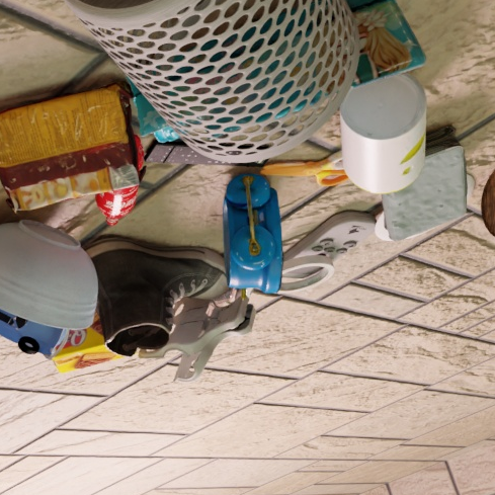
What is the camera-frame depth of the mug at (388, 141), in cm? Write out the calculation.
Edge pixels: (384, 77), (384, 194)
Actual size parallel to the image plane: about 11.5 cm
Apparent size = 194 - 77 = 117 px
Focal length: about 930 px
Distance from the camera = focal length * actual size / apparent size = 930 * 11.5 / 117 = 91.4 cm
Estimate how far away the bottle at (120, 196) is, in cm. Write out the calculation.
Edge pixels: (134, 134), (109, 225)
Actual size parallel to the image plane: about 9.3 cm
Apparent size = sqrt((134 - 109)^2 + (225 - 134)^2) = 94 px
Distance from the camera = focal length * actual size / apparent size = 930 * 9.3 / 94 = 92.0 cm
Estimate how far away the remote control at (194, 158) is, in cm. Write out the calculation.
Edge pixels: (144, 158), (261, 163)
Actual size parallel to the image plane: about 11.9 cm
Apparent size = sqrt((261 - 144)^2 + (163 - 158)^2) = 117 px
Distance from the camera = focal length * actual size / apparent size = 930 * 11.9 / 117 = 94.6 cm
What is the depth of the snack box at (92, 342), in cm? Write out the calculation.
Edge pixels: (55, 366), (104, 337)
Actual size parallel to the image plane: about 7.2 cm
Apparent size = sqrt((104 - 55)^2 + (366 - 337)^2) = 57 px
Distance from the camera = focal length * actual size / apparent size = 930 * 7.2 / 57 = 117.5 cm
